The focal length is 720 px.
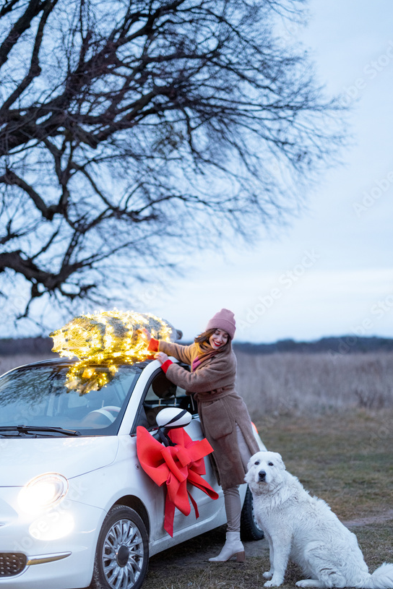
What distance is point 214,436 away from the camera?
5955mm

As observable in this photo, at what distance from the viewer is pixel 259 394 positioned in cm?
1824

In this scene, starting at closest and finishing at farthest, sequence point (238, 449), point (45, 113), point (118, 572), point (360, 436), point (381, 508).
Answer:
point (118, 572), point (238, 449), point (381, 508), point (45, 113), point (360, 436)

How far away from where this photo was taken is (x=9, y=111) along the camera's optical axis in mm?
10234

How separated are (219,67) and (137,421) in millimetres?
8252

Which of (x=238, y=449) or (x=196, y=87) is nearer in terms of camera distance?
(x=238, y=449)

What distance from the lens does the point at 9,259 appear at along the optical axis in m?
11.9

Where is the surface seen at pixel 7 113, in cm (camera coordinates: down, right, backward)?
(-252, -263, -1004)

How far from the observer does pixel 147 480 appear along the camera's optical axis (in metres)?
5.11

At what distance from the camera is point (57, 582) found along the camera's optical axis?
4218 millimetres

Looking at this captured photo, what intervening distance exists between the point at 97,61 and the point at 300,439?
8.10 meters

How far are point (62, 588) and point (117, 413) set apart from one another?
1.33 meters

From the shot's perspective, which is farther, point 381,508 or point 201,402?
point 381,508

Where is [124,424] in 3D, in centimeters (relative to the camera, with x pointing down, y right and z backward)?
(93, -51, -510)

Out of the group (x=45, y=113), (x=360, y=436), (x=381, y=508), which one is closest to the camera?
(x=381, y=508)

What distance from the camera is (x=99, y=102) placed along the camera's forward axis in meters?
10.4

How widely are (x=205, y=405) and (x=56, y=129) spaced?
6.10m

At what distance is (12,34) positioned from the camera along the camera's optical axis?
10418 millimetres

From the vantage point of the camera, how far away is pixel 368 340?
29.5m

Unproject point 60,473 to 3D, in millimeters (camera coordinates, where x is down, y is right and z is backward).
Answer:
(1103, -842, -4393)

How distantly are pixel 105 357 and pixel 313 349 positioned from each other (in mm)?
27350

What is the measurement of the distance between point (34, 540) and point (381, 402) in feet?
50.2

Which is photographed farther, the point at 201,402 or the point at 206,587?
the point at 201,402
